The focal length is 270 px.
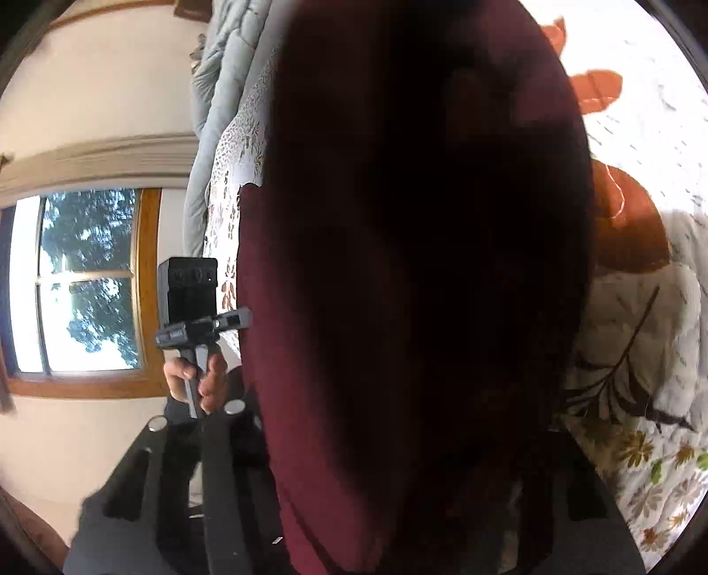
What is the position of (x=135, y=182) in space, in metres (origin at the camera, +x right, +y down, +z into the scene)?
(-1.401, -0.682, 1.188)

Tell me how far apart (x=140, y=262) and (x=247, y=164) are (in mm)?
1382

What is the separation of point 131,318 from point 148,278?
32.6 cm

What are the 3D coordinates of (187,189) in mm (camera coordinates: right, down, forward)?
(-713, -425, 930)

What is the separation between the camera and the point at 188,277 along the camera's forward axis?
313 millimetres

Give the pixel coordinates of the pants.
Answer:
(421, 288)

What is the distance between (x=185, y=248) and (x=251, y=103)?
0.757m

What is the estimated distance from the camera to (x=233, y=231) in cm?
62.2

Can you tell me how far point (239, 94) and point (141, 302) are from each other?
1.395 m

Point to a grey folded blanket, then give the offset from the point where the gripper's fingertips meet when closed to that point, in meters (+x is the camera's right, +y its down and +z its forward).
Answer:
[217,110], offset (-0.517, -0.702, 0.618)

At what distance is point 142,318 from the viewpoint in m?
1.357

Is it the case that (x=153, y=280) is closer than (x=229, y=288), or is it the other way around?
(x=229, y=288)

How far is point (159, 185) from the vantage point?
4.301ft

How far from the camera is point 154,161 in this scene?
1222mm

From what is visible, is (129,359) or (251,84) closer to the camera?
(251,84)

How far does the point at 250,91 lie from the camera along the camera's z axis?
0.622 m

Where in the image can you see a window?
(89, 283)

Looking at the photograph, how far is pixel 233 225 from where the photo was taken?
0.623 meters

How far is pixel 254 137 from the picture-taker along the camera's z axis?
535mm
